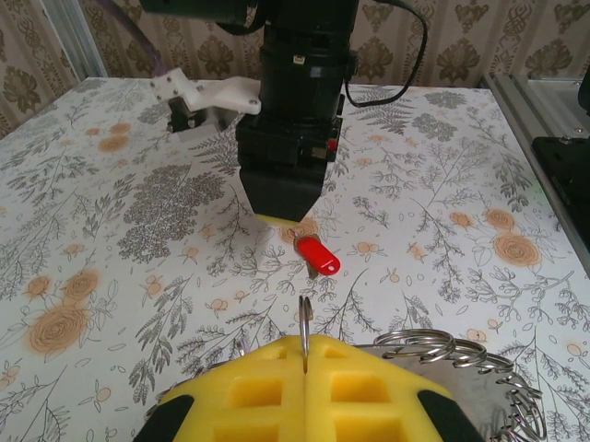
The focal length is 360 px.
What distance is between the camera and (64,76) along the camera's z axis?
65.7 centimetres

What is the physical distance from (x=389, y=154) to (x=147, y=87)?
442mm

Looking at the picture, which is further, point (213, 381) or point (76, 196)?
point (76, 196)

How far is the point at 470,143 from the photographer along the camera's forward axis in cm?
45.7

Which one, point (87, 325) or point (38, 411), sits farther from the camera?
point (87, 325)

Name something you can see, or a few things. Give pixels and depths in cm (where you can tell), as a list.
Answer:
- metal frame rail [544,110]: 50.6 cm
- thin silvery keyring [304,322]

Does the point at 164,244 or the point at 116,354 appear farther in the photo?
the point at 164,244

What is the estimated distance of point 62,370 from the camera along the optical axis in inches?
10.30

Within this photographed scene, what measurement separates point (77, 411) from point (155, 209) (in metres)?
0.204

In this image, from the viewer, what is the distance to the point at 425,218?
0.362 m

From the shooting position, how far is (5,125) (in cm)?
55.2

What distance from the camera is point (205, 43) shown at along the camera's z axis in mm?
643

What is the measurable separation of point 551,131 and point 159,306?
0.518 m

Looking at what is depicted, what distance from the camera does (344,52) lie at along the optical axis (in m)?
0.221

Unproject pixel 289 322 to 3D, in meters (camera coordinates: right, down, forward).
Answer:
(-0.007, 0.080, 0.284)

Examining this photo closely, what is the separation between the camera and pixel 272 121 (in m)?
0.234

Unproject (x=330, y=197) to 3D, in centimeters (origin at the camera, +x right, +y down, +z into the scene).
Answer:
(3.5, -2.6, 39.1)

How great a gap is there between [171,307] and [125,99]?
1.427 ft
